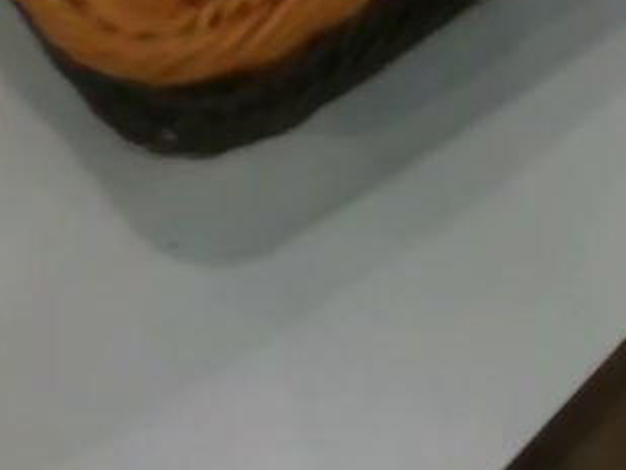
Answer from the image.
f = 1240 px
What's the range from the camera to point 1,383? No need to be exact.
It's roughly 42 cm from the lens.
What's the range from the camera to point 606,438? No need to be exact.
It's roughly 117 cm from the lens.
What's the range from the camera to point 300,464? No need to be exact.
It's roughly 41 cm from the lens.
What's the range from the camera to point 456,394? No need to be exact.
It's roughly 42 cm from the lens.
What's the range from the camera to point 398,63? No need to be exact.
It's roughly 45 cm from the lens.
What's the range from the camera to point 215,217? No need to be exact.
It's roughly 44 cm from the lens.
